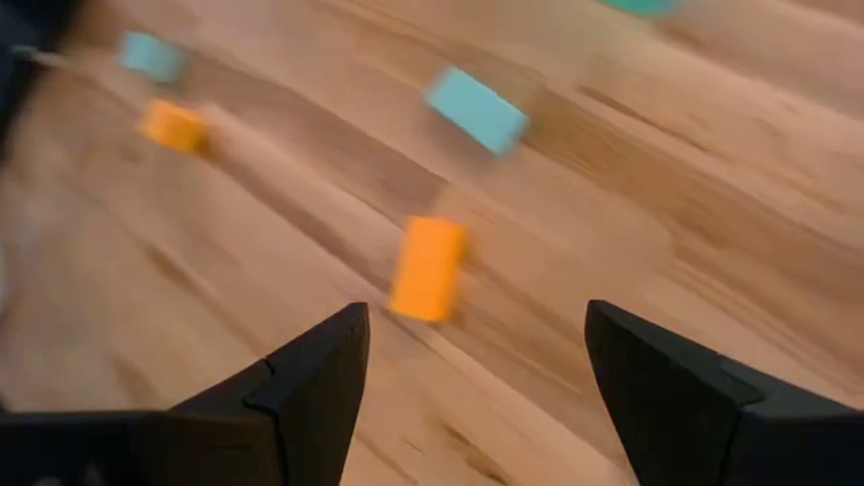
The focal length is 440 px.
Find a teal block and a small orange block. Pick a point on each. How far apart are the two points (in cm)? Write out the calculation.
Teal block: at (461, 99), depth ~ 28.2 cm
Small orange block: at (434, 243), depth ~ 26.6 cm
Gap in the image plane ~ 9.4 cm
Depth gap = 28.2 - 26.6 = 1.6 cm
Distance = sqrt(gap in the image plane**2 + depth gap**2) = sqrt(9.4**2 + 1.6**2) = 9.5 cm
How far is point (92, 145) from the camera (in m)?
0.42
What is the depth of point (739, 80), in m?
0.25
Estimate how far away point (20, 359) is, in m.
0.43
